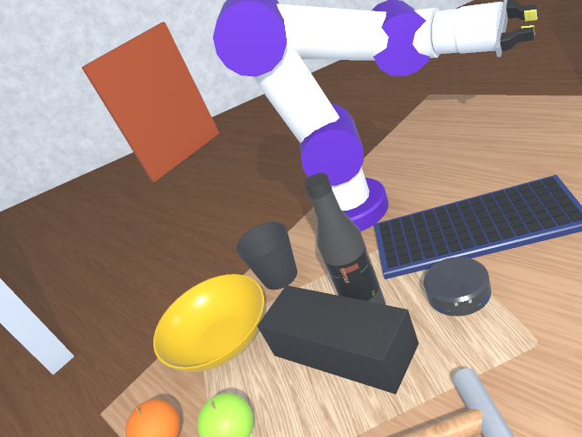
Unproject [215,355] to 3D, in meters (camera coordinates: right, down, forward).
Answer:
(-0.116, 0.210, 0.745)

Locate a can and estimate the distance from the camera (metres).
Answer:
(457, 286), 0.643 metres

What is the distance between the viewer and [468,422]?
1.671 feet

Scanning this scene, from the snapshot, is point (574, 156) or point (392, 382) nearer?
point (392, 382)

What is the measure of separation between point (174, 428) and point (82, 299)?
6.339ft

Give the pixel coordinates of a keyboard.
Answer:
(480,225)

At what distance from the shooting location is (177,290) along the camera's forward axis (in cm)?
214.5

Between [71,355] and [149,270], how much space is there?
51.3cm

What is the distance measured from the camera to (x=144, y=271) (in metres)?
2.359

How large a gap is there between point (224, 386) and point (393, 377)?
25.1cm

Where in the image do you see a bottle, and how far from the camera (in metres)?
(342, 245), 0.619 metres

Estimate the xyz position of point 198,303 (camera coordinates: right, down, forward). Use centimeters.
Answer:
(-15.6, 14.4, 82.4)

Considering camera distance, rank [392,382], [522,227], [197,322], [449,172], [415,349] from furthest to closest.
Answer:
[449,172] → [197,322] → [522,227] → [415,349] → [392,382]

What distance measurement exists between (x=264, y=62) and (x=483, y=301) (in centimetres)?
44.5

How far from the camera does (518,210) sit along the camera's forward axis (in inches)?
29.20

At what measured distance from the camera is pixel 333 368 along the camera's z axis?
63.2 cm

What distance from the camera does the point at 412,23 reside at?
78.7cm

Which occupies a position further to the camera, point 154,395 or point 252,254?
point 252,254

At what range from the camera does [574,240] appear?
68.1cm

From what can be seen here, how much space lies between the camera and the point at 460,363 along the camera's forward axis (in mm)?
593

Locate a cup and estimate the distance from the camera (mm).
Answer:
(274, 263), 779 mm
